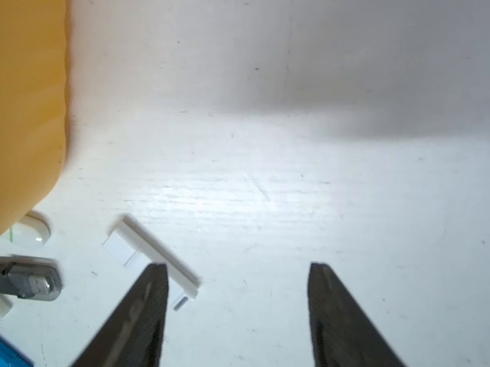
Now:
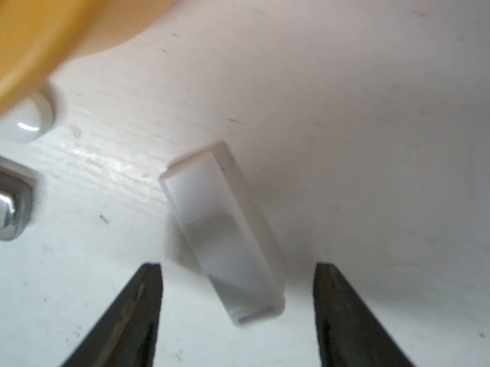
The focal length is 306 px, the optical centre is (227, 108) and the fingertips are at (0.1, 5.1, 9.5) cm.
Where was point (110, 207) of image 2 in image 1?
[94, 266]
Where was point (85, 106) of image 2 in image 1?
[60, 218]
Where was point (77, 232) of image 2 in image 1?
[86, 284]
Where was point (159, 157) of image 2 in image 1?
[103, 232]
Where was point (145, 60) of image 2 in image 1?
[75, 185]
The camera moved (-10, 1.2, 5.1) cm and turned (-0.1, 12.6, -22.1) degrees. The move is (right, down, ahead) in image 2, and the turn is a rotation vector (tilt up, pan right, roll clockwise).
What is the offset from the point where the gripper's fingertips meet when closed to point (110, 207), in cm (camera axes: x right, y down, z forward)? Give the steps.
Match in image 1: (94, 266)
Lens distortion: small
Without the rotation = (94, 266) rotated by (0.1, -12.6, 22.1) degrees = (-56, 205)
Shift in x = -56 − 110 = -166 px
Pixels from centre = -56 − 227 = -283 px
Depth = (focal length × move right − pixels from centre × move ahead) ÷ shift = (306 × (-10) − (-283) × 5.1) ÷ (-166) = (-3060 − (-1443.3)) ÷ (-166) = -1616.7 ÷ (-166) = 9.7 cm
Right of the camera ≈ -3.8 cm
Down from the camera ≈ 3.0 cm
From the fingertips = (right, down, depth) − fingertips = (-3.8, 3.0, 9.7) − (0.1, 5.1, 9.5) = (-3.9, -2.1, 0.2) cm
Would closing now pinch that exact spot? maybe
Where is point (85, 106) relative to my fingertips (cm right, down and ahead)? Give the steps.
Match in image 1: (60, 218)
Lens distortion: small
Without the rotation = (60, 218) rotated by (0.1, -12.6, 22.1) degrees = (-77, 139)
Shift in x = -77 − 85 = -162 px
Pixels from centre = -77 − 227 = -304 px
Depth = (focal length × move right − pixels from centre × move ahead) ÷ shift = (306 × (-10) − (-304) × 5.1) ÷ (-162) = (-3060 − (-1550.4)) ÷ (-162) = -1509.6 ÷ (-162) = 9.3 cm
Right of the camera = (x − centre x) × depth ÷ focal length = (85 − 227) × 9.3 ÷ 306 = -4.3 cm
Down from the camera = (y − centre y) × depth ÷ focal length = (106 − 108) × 9.3 ÷ 306 = -0.1 cm
From the fingertips = (right, down, depth) − fingertips = (-4.3, -0.1, 9.3) − (0.1, 5.1, 9.5) = (-4.4, -5.2, -0.2) cm
Would closing now pinch that exact spot? no
